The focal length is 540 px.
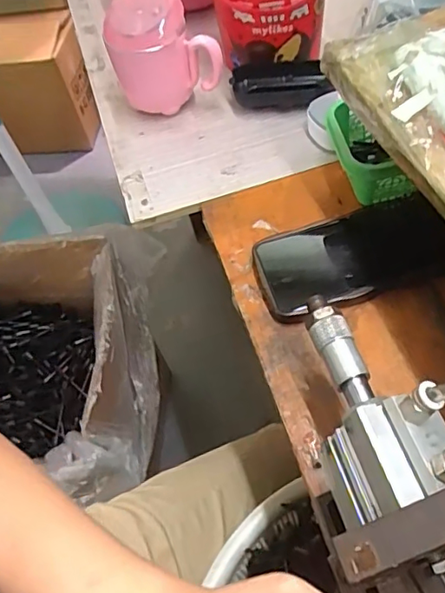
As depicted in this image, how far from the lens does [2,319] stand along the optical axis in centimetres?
99.4

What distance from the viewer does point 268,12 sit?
1.647 ft

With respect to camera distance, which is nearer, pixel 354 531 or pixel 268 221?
pixel 354 531

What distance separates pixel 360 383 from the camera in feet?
1.011

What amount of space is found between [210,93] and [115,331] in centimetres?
35.9

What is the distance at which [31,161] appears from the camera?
1.628m

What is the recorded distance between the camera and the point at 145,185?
0.520 meters

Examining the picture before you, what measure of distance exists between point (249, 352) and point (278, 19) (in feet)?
2.506

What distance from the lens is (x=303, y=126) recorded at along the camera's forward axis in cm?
53.1

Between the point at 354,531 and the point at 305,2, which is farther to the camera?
the point at 305,2

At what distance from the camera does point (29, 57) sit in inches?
58.24

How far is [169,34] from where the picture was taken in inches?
19.44

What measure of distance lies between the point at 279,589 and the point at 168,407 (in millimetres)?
993

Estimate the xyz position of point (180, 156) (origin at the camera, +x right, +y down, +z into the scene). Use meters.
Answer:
(-0.040, -0.137, 0.531)

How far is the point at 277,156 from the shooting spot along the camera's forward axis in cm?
51.5

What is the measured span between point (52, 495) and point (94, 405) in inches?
15.48

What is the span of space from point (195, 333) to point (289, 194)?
0.745m

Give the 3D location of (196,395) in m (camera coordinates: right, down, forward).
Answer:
(-0.054, 0.213, 1.193)

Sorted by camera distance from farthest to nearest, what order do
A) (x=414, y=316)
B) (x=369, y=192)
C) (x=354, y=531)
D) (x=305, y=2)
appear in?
(x=305, y=2) → (x=369, y=192) → (x=414, y=316) → (x=354, y=531)

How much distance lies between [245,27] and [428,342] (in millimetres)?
350

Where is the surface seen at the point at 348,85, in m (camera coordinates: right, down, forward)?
(0.086, -0.144, 0.360)

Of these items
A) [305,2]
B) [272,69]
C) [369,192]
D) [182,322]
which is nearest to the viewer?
[369,192]
